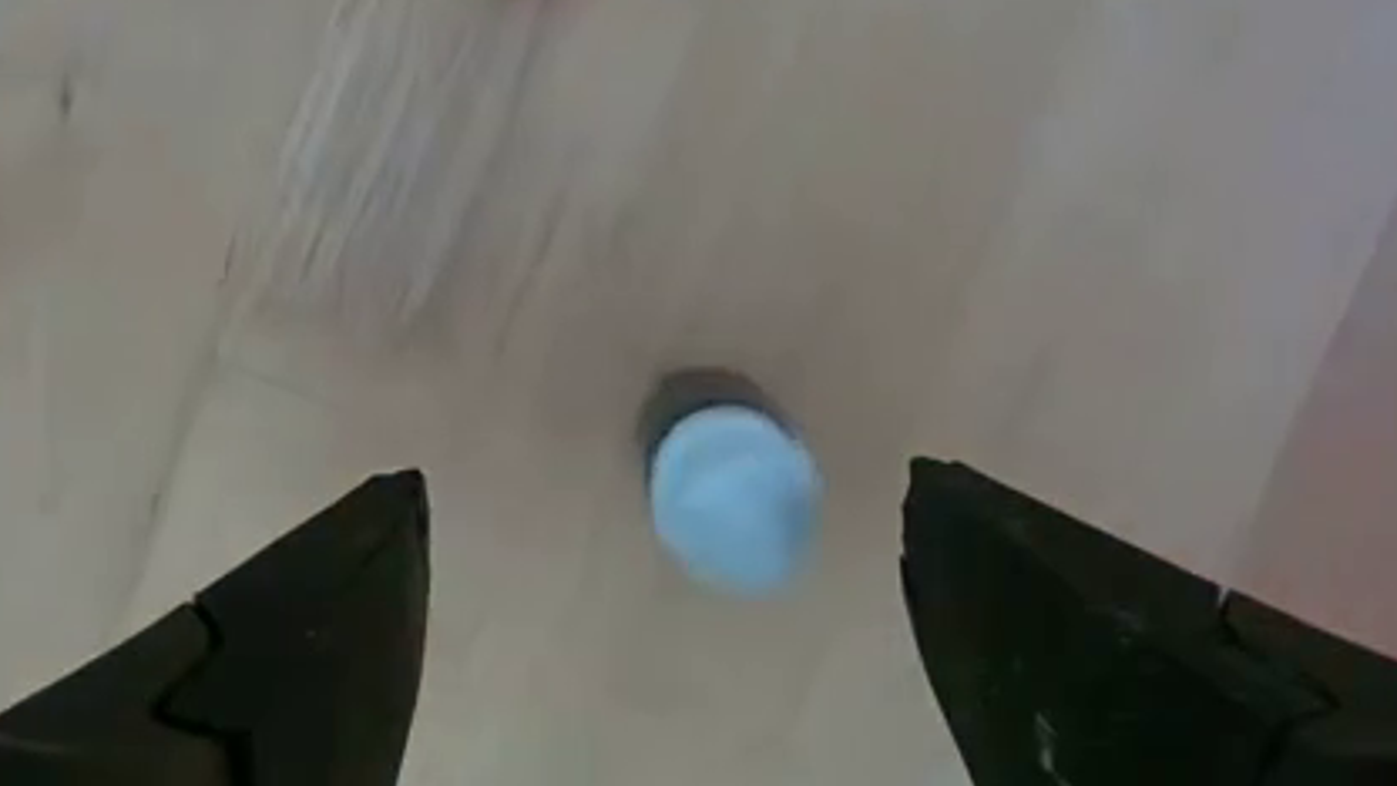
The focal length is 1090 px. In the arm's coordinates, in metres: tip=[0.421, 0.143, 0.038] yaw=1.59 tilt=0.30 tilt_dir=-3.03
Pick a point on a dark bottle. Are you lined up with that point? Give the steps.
Dark bottle: pixel (733, 495)
Where the gripper would land: (654, 482)
Error right in the picture ≈ 0.007 m
Error up in the picture ≈ 0.000 m
Picture right, in the arm's axes = (cos(yaw), sin(yaw)) = (cos(1.59), sin(1.59)) = (-0.019, 1.000)
Picture up, in the arm's axes = (-sin(yaw), cos(yaw)) = (-1.000, -0.019)
Move = error right × picture right + error up × picture up = 0.007 × (-0.019, 1.000) + 0.000 × (-1.000, -0.019) = (0.000, 0.007) m
Goal = tip + move = (0.421, 0.143) + (0.000, 0.007) = (0.421, 0.150) m
Length of the move = √(0.000² + 0.007²) = 0.007 m
Lined up (within 0.02 m)? 0.007 < 0.02, so yes
